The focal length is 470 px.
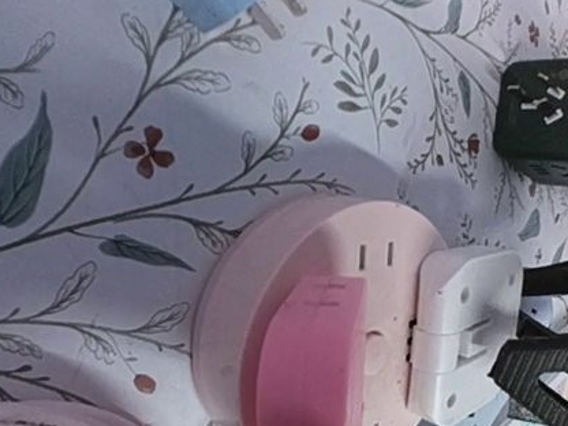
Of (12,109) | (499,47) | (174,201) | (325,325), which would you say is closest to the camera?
(325,325)

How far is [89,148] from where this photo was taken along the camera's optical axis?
11.7cm

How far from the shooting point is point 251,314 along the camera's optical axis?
121 millimetres

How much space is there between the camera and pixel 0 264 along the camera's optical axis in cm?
10.5

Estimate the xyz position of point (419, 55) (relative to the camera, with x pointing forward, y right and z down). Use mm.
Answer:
(190, 58, -70)

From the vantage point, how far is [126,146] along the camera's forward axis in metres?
0.123

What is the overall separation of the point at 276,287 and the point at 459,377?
3.25 inches

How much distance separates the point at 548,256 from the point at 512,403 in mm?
120

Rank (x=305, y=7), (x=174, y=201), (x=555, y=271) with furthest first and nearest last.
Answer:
(x=555, y=271) > (x=305, y=7) > (x=174, y=201)

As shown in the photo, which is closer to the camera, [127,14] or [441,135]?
[127,14]

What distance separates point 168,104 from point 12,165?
4.7 cm

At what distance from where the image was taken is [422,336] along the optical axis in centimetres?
14.8

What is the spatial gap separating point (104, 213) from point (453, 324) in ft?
0.378

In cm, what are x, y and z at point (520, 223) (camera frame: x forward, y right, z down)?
(25.8, 14.3, 0.4)

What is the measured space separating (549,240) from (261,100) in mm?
246

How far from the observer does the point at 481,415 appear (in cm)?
20.2

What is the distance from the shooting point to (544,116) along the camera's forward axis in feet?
0.671

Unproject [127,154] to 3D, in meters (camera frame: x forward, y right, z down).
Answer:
(0.124, -0.043, -0.016)

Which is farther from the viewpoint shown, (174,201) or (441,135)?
(441,135)

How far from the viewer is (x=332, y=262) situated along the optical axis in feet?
0.427

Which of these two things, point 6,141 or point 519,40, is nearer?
point 6,141

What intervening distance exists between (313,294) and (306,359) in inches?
0.94

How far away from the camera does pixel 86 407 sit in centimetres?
12.0
